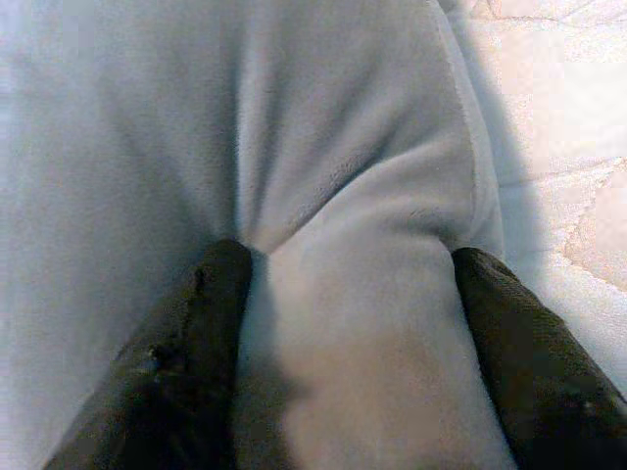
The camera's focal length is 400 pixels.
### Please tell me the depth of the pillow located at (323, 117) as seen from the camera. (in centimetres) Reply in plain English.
The range from the camera to the pillow located at (323, 117) is 9.7 centimetres.

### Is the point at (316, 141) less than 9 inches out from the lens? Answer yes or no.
yes

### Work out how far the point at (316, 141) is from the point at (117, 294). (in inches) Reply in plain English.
The segment joining the point at (316, 141) and the point at (117, 294) has a length of 2.3 inches.

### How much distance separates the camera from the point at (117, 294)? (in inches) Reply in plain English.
The range from the camera to the point at (117, 294) is 3.5 inches.

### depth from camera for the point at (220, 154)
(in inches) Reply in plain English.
The distance between the lens and the point at (220, 154) is 3.9 inches.

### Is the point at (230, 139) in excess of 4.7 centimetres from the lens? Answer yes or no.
yes

